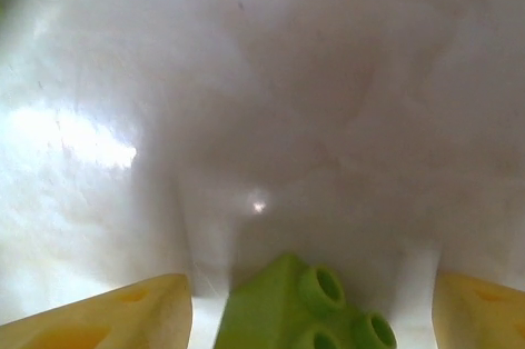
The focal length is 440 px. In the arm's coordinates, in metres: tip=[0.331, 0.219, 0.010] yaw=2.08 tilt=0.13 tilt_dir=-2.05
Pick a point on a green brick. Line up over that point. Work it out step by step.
Green brick: at (290, 336)
Going straight down, the gripper lands at: (312, 289)
Gap right in the image ≈ -0.002 m
Gap up in the image ≈ 0.009 m (measured in the arm's xy plane; from this camera angle, the point appears below the landing spot)
Image right, in the arm's axes = (cos(yaw), sin(yaw)) = (cos(2.08), sin(2.08)) = (-0.487, 0.873)
Image up, in the arm's axes = (-sin(yaw), cos(yaw)) = (-0.873, -0.487)
Move = gap right × image right + gap up × image up = -0.002 × (-0.487, 0.873) + 0.009 × (-0.873, -0.487) = (-0.007, -0.006) m
Goal = tip + move = (0.331, 0.219) + (-0.007, -0.006) = (0.324, 0.213) m
Length of the move = √((-0.007)² + (-0.006)²) = 0.009 m
Lined up before moving (within 0.02 m)? 0.009 < 0.02, so yes
